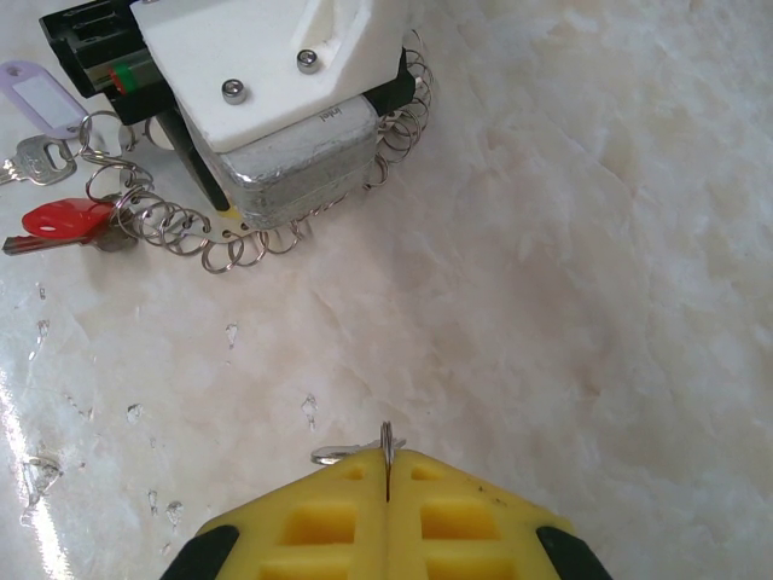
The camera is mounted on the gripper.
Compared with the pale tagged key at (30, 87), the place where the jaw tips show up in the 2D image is lower.
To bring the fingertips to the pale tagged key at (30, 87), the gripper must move 6.9 inches to the left, 2.5 inches up and 7.3 inches forward.
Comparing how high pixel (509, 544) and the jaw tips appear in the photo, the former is lower.
